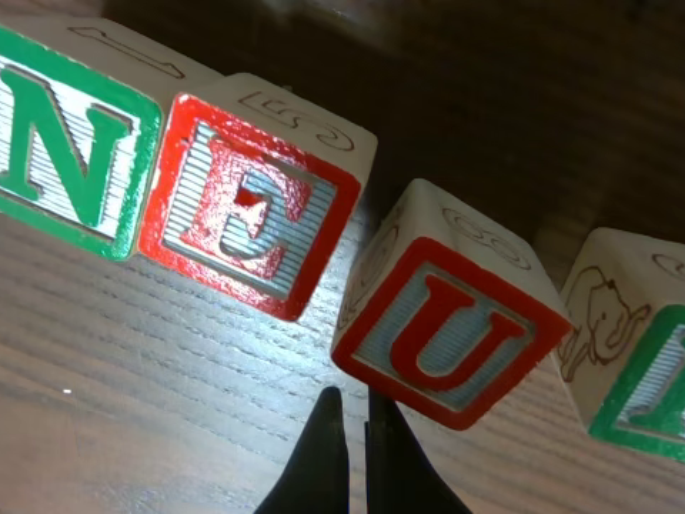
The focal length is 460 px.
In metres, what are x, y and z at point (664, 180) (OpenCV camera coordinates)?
(0.063, -0.015, 0.090)

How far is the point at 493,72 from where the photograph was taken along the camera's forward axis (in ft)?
0.282

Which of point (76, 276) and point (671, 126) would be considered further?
point (76, 276)

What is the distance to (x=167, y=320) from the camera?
121 millimetres

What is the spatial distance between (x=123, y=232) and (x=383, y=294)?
0.044 m

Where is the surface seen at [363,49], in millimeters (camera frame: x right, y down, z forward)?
(4, -39, 87)

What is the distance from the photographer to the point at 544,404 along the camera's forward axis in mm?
117

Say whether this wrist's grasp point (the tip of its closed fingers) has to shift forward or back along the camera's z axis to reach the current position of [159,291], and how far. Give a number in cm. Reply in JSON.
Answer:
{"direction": "forward", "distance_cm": 2.3}

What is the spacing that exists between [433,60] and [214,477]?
0.135 m

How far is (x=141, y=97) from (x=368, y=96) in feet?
0.140

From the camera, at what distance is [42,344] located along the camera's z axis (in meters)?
0.131

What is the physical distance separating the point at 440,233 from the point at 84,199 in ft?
0.188

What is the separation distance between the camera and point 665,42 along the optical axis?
0.080 m

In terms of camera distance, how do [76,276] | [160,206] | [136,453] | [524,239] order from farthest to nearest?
[136,453] > [76,276] > [524,239] > [160,206]

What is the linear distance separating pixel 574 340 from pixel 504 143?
0.042m

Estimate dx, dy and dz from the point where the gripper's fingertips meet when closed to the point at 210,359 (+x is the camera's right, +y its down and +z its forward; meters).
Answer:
(-0.036, -0.007, 0.031)

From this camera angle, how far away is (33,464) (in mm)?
156

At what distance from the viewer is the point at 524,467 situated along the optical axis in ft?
0.417

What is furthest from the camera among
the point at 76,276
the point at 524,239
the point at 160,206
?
the point at 76,276

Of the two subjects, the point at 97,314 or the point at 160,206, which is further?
the point at 97,314

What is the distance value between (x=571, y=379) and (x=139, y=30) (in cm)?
10.9

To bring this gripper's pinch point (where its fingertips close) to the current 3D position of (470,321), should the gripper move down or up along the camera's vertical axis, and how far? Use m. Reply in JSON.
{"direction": "up", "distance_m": 0.024}

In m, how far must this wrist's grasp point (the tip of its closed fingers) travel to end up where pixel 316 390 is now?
0.031

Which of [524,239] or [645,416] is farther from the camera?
[524,239]

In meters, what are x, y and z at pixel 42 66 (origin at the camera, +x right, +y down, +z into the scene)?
(-0.043, -0.028, 0.066)

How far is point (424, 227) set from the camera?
0.073 metres

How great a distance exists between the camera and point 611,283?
8.3cm
